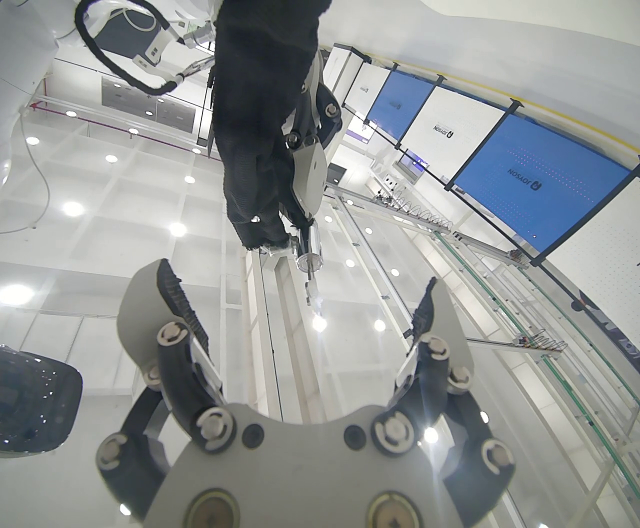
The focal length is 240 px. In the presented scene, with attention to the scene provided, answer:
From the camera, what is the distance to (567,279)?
2.060m

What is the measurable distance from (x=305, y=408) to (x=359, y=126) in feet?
20.590

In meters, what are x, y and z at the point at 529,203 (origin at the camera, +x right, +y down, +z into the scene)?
(2.248, -0.652, 2.275)

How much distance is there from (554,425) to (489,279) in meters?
3.351

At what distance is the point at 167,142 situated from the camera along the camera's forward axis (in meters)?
6.464

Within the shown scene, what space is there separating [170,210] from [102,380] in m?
3.654

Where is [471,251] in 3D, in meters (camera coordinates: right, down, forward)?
(4.566, -0.468, 6.464)

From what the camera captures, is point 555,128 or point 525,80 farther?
point 555,128

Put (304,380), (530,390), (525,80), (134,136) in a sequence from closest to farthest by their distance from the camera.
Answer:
(525,80) < (304,380) < (530,390) < (134,136)

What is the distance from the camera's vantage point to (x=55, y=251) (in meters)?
3.877

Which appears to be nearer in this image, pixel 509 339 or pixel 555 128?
pixel 555 128

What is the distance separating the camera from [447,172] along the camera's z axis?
3.172 meters

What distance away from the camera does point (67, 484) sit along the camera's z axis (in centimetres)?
240.8

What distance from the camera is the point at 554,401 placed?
14.750 ft

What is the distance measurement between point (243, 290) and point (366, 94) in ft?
16.336

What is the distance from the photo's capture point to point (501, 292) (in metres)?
5.738

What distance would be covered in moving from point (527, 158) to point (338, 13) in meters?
3.086

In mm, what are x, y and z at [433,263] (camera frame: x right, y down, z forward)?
(3713, -143, 6871)

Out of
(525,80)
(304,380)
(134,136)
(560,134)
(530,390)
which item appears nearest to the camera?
(525,80)

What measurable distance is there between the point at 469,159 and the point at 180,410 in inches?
149.45

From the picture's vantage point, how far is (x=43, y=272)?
362.2cm

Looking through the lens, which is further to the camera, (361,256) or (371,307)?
(361,256)

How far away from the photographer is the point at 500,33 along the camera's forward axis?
4.903ft
